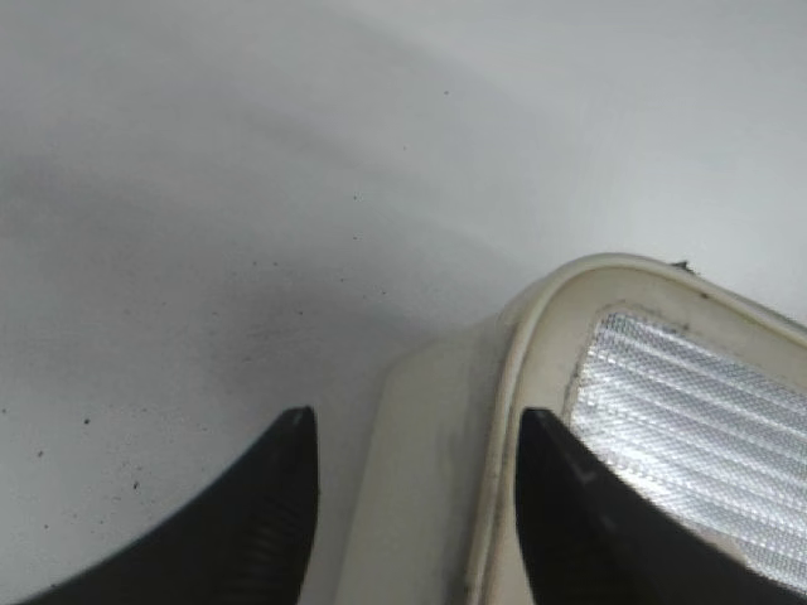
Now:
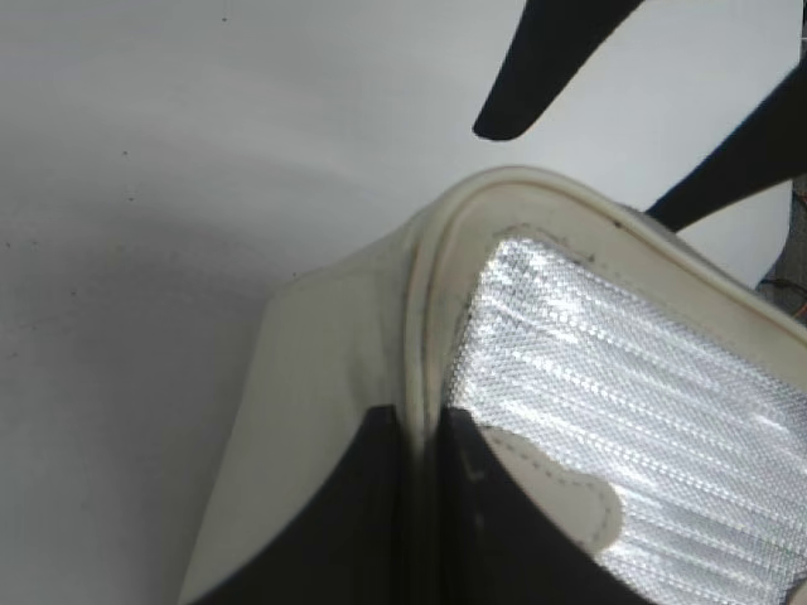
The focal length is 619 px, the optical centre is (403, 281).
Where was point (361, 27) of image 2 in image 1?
[560, 115]
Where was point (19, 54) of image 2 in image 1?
[283, 110]
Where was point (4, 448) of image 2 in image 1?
[232, 444]
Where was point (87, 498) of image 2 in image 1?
hidden
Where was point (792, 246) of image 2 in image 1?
out of view
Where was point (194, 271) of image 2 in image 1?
[399, 313]
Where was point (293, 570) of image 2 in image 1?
on the gripper
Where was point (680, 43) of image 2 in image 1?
out of view
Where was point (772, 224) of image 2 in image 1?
out of view
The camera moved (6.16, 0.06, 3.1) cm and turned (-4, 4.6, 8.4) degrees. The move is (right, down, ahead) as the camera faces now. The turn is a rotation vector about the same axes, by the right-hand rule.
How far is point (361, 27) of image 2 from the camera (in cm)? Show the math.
Same point in image 1: (560, 115)
Lens distortion: small
Without the rotation = (560, 115) rotated by (4, -4.6, -8.4) degrees = (482, 53)
Parallax in x = 482 - 361 = 121 px
Pixels from centre = 482 - 403 = 79 px
Depth = (focal length · move right - pixels from centre · move ahead) / parallax = (619 · 6.16 - 79 · 3.1) / 121 = (3813.04 - 244.9) / 121 = 3568.14 / 121 = 29.5 cm
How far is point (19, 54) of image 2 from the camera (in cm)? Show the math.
Same point in image 1: (283, 110)
Lens distortion: small
Without the rotation = (283, 110) rotated by (4, -4.6, -8.4) degrees = (199, 83)
Parallax in x = 199 - 19 = 180 px
Pixels from centre = 199 - 403 = -204 px
Depth = (focal length · move right - pixels from centre · move ahead) / parallax = (619 · 6.16 - (-204) · 3.1) / 180 = (3813.04 - (-632.4)) / 180 = 4445.44 / 180 = 24.7 cm
